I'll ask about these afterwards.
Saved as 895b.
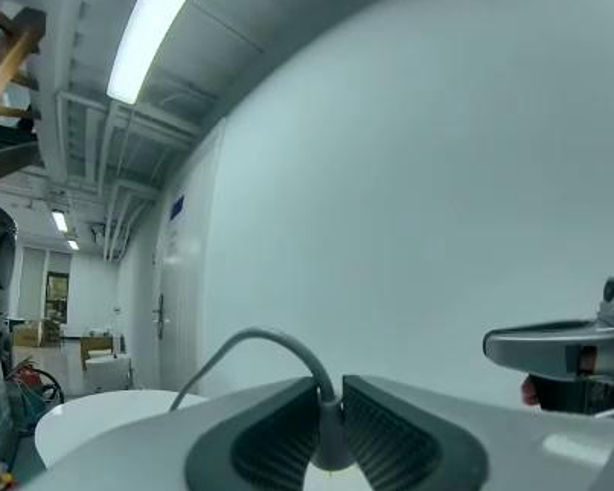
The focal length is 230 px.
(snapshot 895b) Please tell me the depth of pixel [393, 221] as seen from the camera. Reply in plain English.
Looking through the camera, pixel [393, 221] is about 44.0 centimeters away.
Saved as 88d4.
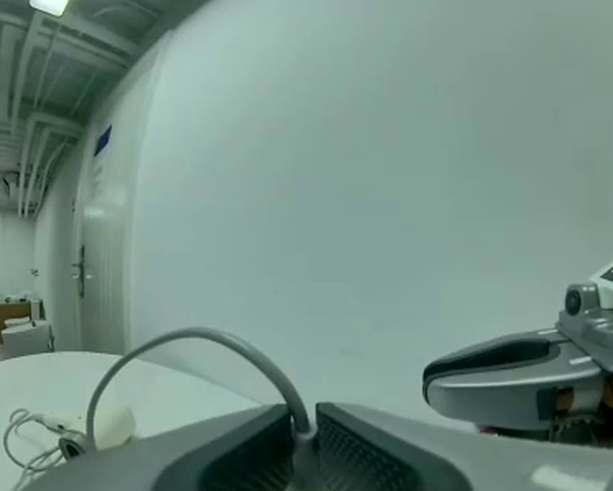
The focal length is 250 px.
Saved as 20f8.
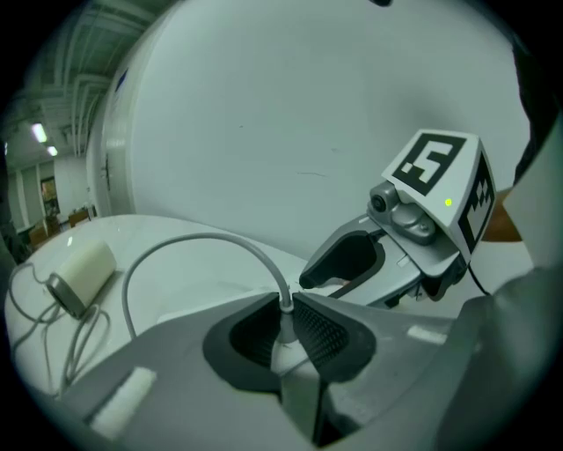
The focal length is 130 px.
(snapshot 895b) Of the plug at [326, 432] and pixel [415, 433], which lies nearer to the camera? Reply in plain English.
Of the plug at [326, 432] and pixel [415, 433], the lower depth value goes to pixel [415, 433].
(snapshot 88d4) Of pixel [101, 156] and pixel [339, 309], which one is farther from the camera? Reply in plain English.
Out of pixel [339, 309] and pixel [101, 156], the one further from the camera is pixel [101, 156].
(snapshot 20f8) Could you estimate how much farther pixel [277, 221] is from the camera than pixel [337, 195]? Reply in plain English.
Taking pixel [337, 195] as the reference, pixel [277, 221] is farther away by 5.0 centimeters.
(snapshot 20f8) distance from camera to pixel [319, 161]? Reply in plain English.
Seen from the camera, pixel [319, 161] lies at a depth of 22.7 centimeters.
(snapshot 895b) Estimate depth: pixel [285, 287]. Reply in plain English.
Relative to the camera, pixel [285, 287] sits at a depth of 61.9 centimeters.
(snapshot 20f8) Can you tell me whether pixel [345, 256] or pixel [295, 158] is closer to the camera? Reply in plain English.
The nearer to the camera, of pixel [345, 256] and pixel [295, 158], is pixel [345, 256].
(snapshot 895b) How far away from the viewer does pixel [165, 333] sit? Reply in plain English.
Pixel [165, 333] appears at a camera distance of 142.0 centimeters.
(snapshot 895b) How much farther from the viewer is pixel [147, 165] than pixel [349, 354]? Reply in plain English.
Subtracting the depth of pixel [349, 354] from that of pixel [147, 165] gives 155.9 centimeters.
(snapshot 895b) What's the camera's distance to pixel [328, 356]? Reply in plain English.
The scene depth at pixel [328, 356] is 48.4 centimeters.
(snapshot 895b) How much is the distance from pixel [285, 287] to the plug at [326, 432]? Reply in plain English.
Pixel [285, 287] and the plug at [326, 432] sit about 53.3 centimeters from each other.
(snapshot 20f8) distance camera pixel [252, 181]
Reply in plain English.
From the lens, pixel [252, 181] is about 27.4 centimeters away.
